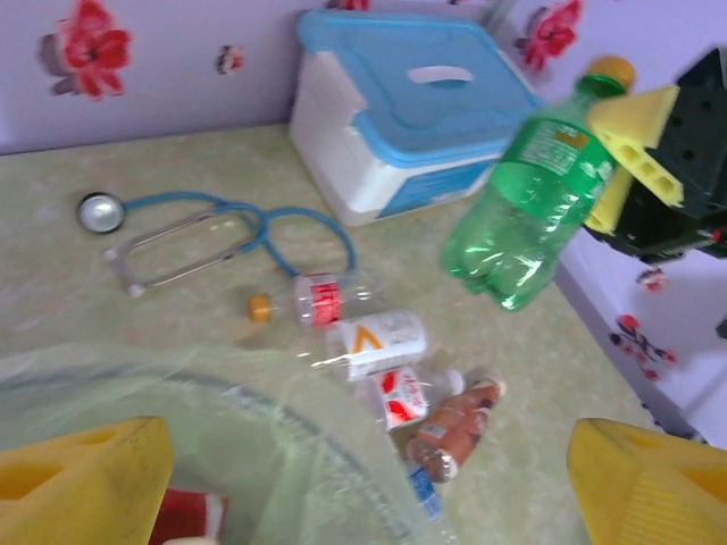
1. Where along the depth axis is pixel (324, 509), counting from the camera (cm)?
I'd estimate 20.5 centimeters.
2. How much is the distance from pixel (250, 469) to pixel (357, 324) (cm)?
26.4 centimeters or so.
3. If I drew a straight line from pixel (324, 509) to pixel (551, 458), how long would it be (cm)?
Just about 46.8 centimeters.
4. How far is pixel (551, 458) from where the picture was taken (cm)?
About 57.2 centimeters.
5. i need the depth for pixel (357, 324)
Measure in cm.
Estimated at 48.5 centimeters.
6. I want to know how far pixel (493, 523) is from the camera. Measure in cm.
That's 50.0 centimeters.
